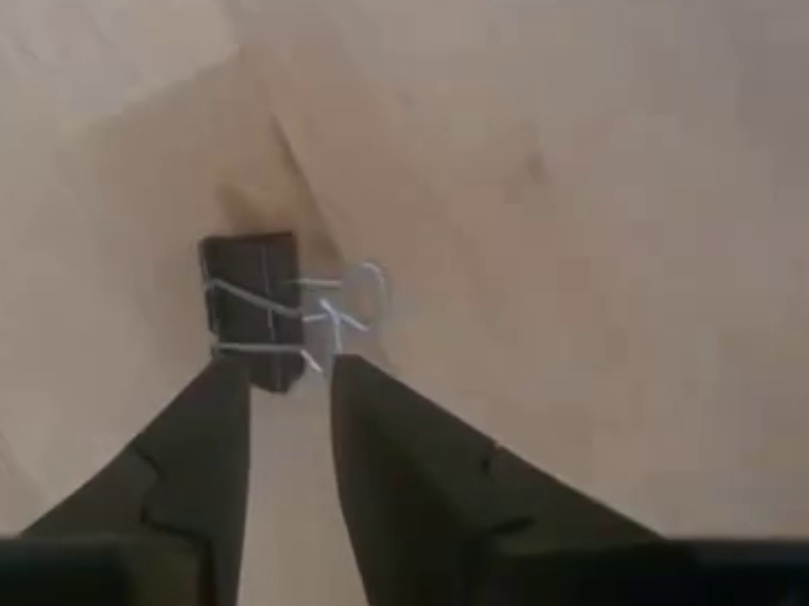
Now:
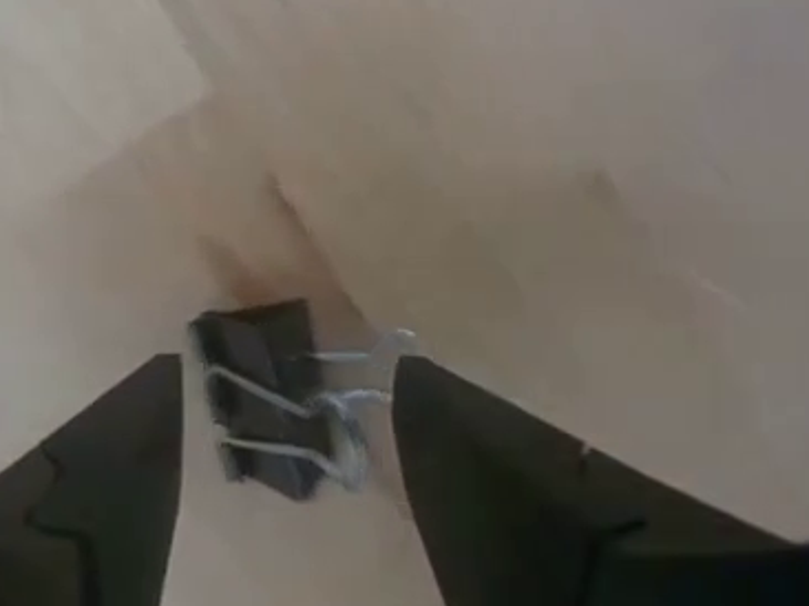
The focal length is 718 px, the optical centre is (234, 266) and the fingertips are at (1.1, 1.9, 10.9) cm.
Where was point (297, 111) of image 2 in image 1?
[305, 77]
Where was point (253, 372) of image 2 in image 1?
[248, 284]
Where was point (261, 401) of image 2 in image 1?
[254, 307]
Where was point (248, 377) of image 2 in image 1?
[244, 288]
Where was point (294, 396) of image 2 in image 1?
[283, 302]
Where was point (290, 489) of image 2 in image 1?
[271, 384]
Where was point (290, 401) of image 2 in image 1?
[280, 305]
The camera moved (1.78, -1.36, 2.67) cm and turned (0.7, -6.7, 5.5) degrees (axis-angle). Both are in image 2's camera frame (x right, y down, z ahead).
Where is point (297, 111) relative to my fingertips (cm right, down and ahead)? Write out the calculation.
In image 1: (305, 77)
Lens distortion: small
With the camera's turn undone = (305, 77) rotated by (-0.7, 6.7, -5.5) degrees = (372, 73)
Disparity in x = 372 - 297 = 75 px
Pixels from centre = 372 - 234 = 138 px
Depth = (focal length × move right - pixels from centre × move ahead) / disparity = (718 × 1.78 - 138 × 2.67) / 75 = (1278.04 - 368.46) / 75 = 909.58 / 75 = 12.1 cm
Right of the camera = (x - centre x) × depth / focal length = (297 - 234) × 12.1 / 718 = 1.1 cm
Down from the camera = (y - centre y) × depth / focal length = (111 - 266) × 12.1 / 718 = -2.6 cm
From the fingertips = (right, down, depth) - fingertips = (1.1, -2.6, 12.1) - (1.1, 1.9, 10.9) = (0.0, -4.5, 1.2) cm
Between the fingers? no
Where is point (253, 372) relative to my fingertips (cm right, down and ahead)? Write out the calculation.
In image 1: (248, 284)
Lens distortion: small
With the camera's turn undone = (248, 284) rotated by (-0.7, 6.7, -5.5) degrees = (335, 287)
Disparity in y = 287 - 372 = -85 px
Pixels from centre = 287 - 266 = 21 px
Depth = (focal length × move down - pixels from centre × move ahead) / disparity = (718 × (-1.36) - 21 × 2.67) / (-85) = (-976.48 - 56.07) / (-85) = -1032.55 / (-85) = 12.1 cm
Right of the camera = (x - centre x) × depth / focal length = (253 - 234) × 12.1 / 718 = 0.3 cm
Down from the camera = (y - centre y) × depth / focal length = (372 - 266) × 12.1 / 718 = 1.8 cm
From the fingertips = (right, down, depth) - fingertips = (0.3, 1.8, 12.1) - (1.1, 1.9, 10.9) = (-0.8, -0.1, 1.2) cm
Between the fingers? maybe
